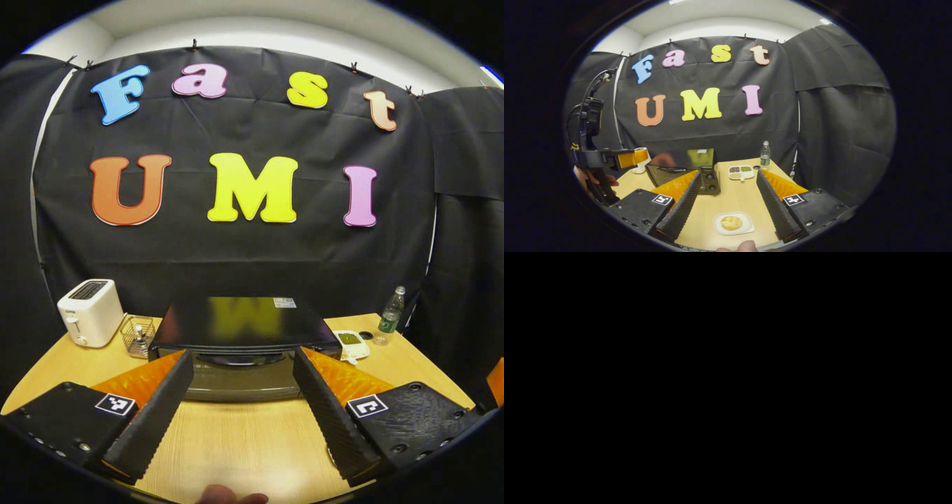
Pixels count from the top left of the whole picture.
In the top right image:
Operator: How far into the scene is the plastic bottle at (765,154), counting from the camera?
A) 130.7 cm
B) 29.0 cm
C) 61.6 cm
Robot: C
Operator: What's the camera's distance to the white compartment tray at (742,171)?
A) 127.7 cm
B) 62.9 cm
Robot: B
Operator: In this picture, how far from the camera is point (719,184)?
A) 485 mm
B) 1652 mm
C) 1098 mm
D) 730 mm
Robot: A
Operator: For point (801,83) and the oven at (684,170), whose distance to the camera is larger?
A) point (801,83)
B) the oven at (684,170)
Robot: A
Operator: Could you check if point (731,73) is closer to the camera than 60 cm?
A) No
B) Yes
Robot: A
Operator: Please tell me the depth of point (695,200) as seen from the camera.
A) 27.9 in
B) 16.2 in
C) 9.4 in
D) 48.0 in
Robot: B
